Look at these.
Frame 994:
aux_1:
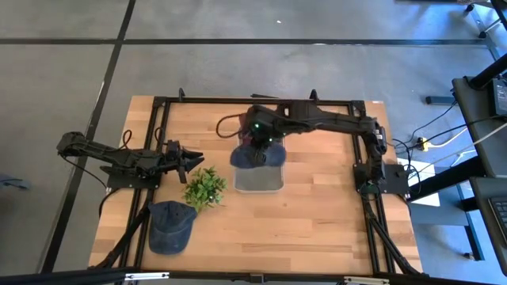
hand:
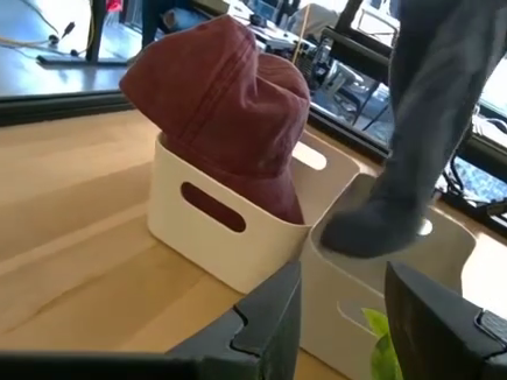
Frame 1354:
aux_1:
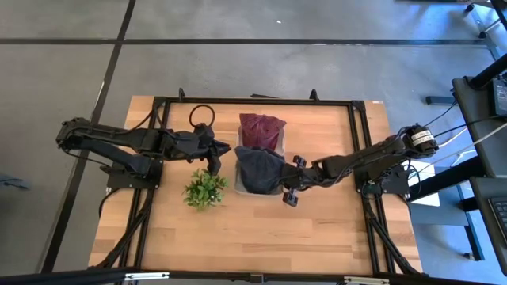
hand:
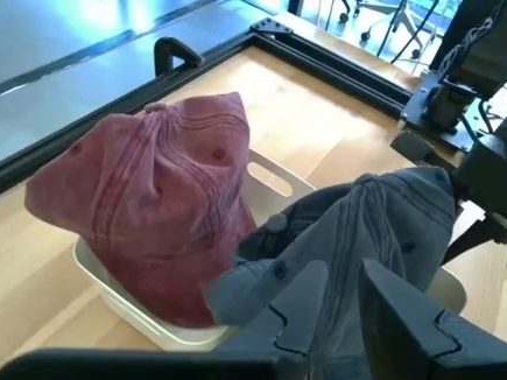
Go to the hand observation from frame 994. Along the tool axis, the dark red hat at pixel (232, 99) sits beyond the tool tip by 18.9 cm.
